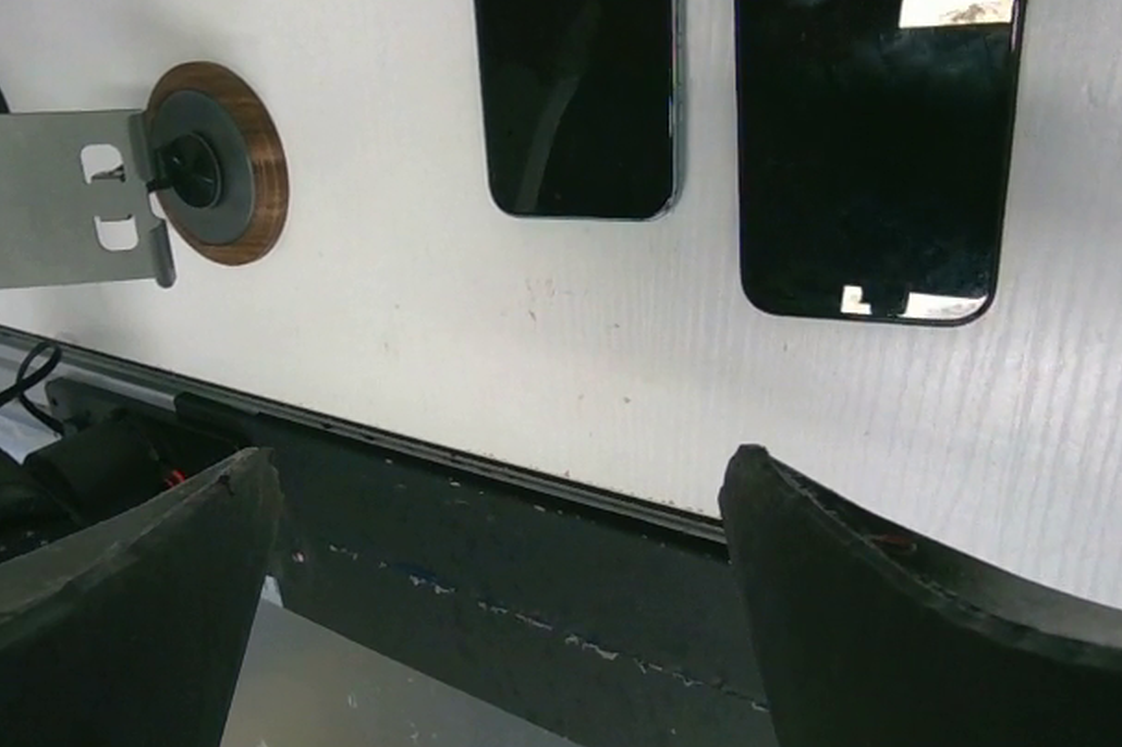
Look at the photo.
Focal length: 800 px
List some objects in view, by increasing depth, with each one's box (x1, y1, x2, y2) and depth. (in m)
round wooden disc: [146, 61, 288, 266]; 0.347 m
black round disc: [148, 89, 255, 246]; 0.362 m

